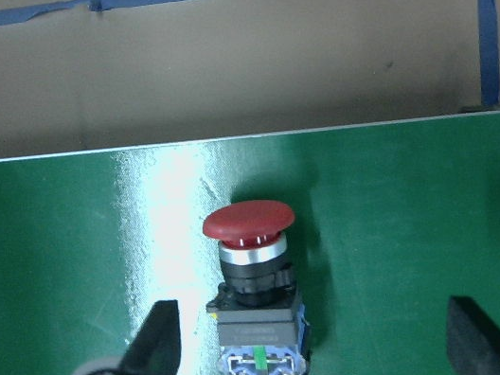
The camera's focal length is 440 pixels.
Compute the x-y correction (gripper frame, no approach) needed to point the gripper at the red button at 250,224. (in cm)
You'd move 2.4 centimeters to the left and 2.3 centimeters up.
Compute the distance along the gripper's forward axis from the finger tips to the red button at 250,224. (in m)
Around 0.026 meters to go.
